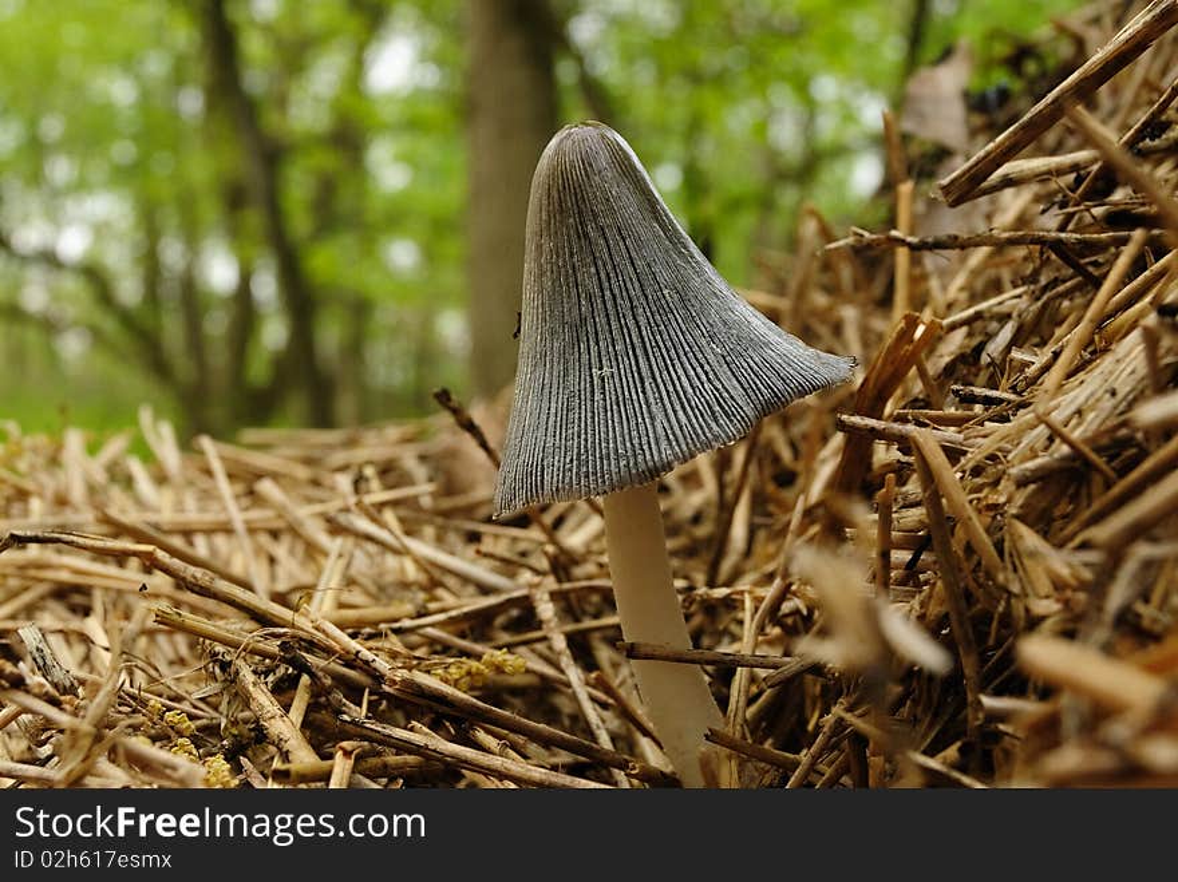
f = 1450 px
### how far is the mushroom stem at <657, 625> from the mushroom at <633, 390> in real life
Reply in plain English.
The distance of the mushroom at <633, 390> from the mushroom stem at <657, 625> is about 0.032 m.

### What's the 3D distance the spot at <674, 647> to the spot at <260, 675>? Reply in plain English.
The real-world distance between the spot at <674, 647> and the spot at <260, 675> is approximately 0.051 m.

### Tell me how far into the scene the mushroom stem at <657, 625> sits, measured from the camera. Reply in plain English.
Along the camera's viewing axis, the mushroom stem at <657, 625> is 0.178 m out.

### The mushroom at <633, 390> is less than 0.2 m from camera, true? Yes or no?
yes

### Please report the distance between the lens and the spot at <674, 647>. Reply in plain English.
The distance between the lens and the spot at <674, 647> is 0.177 m.

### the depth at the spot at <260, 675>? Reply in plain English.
The camera depth at the spot at <260, 675> is 0.177 m.

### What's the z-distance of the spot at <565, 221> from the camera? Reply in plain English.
The distance from the camera to the spot at <565, 221> is 0.168 m.

